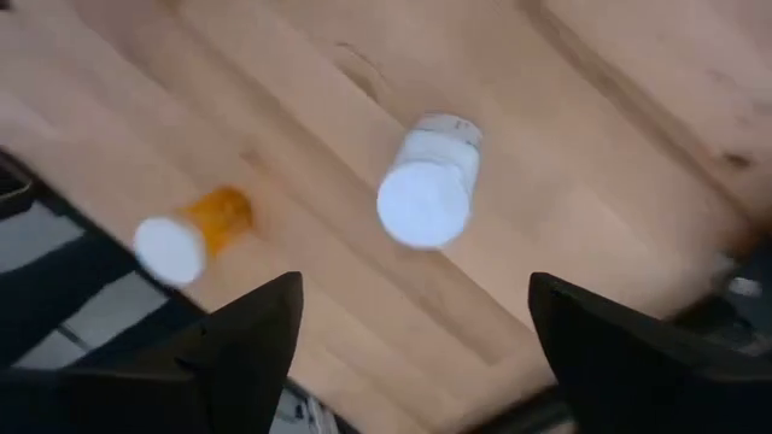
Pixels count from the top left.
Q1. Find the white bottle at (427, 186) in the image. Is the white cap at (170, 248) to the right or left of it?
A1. Left.

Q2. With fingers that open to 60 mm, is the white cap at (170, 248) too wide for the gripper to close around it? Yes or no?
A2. No.

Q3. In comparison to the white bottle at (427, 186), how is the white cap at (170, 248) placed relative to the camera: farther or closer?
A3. Farther.

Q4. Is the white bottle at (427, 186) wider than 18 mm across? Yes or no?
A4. Yes.

